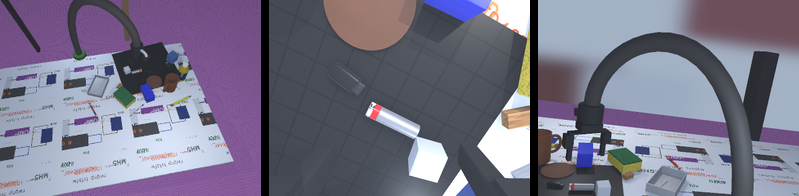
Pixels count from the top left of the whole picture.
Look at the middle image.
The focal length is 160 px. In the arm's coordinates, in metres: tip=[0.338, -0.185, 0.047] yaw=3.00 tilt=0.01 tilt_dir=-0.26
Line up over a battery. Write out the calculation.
Battery: at (393, 120)
Spot straight below the gripper: (399, 109)
Error right in the image: about -0.007 m
Error up in the image: about -0.007 m
Image right, in the arm's axes = (cos(yaw), sin(yaw)) = (cos(3.00), sin(3.00)) = (-0.990, 0.141)
Image up, in the arm's axes = (-sin(yaw), cos(yaw)) = (-0.141, -0.990)
Move = error right * image right + error up * image up = -0.007 * (-0.990, 0.141) + (-0.007) * (-0.141, -0.990) = (0.008, 0.006) m
Goal = tip + move = (0.338, -0.185) + (0.008, 0.006) = (0.346, -0.179) m
Distance to move = sqrt(0.008^2 + 0.006^2) = 0.010 m
Lined up already (within 0.02 m)? 0.010 < 0.02, so yes
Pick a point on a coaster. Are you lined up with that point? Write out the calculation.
Coaster: at (370, 21)
Spot straight below the gripper: (399, 109)
Error right in the image: about -0.032 m
Error up in the image: about 0.101 m
Image right, in the arm's axes = (cos(yaw), sin(yaw)) = (cos(3.00), sin(3.00)) = (-0.990, 0.141)
Image up, in the arm's axes = (-sin(yaw), cos(yaw)) = (-0.141, -0.990)
Move = error right * image right + error up * image up = -0.032 * (-0.990, 0.141) + 0.101 * (-0.141, -0.990) = (0.017, -0.105) m
Goal = tip + move = (0.338, -0.185) + (0.017, -0.105) = (0.355, -0.290) m
Distance to move = sqrt(0.017^2 + (-0.105)^2) = 0.106 m
Lined up (within 0.02 m)? 0.106 >= 0.02, so no
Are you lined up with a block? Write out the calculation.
Block: at (426, 159)
Spot straight below the gripper: (399, 109)
Error right in the image: about 0.031 m
Error up in the image: about -0.046 m
Image right, in the arm's axes = (cos(yaw), sin(yaw)) = (cos(3.00), sin(3.00)) = (-0.990, 0.141)
Image up, in the arm's axes = (-sin(yaw), cos(yaw)) = (-0.141, -0.990)
Move = error right * image right + error up * image up = 0.031 * (-0.990, 0.141) + (-0.046) * (-0.141, -0.990) = (-0.024, 0.050) m
Goal = tip + move = (0.338, -0.185) + (-0.024, 0.050) = (0.314, -0.135) m
Distance to move = sqrt((-0.024)^2 + 0.050^2) = 0.055 m
Lined up (within 0.02 m)? 0.055 >= 0.02, so no
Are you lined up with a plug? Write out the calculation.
Plug: at (345, 78)
Spot straight below the gripper: (399, 109)
Error right in the image: about -0.061 m
Error up in the image: about 0.040 m
Image right, in the arm's axes = (cos(yaw), sin(yaw)) = (cos(3.00), sin(3.00)) = (-0.990, 0.141)
Image up, in the arm's axes = (-sin(yaw), cos(yaw)) = (-0.141, -0.990)
Move = error right * image right + error up * image up = -0.061 * (-0.990, 0.141) + 0.040 * (-0.141, -0.990) = (0.055, -0.048) m
Goal = tip + move = (0.338, -0.185) + (0.055, -0.048) = (0.393, -0.233) m
Distance to move = sqrt(0.055^2 + (-0.048)^2) = 0.073 m
Lined up (within 0.02 m)? 0.073 >= 0.02, so no
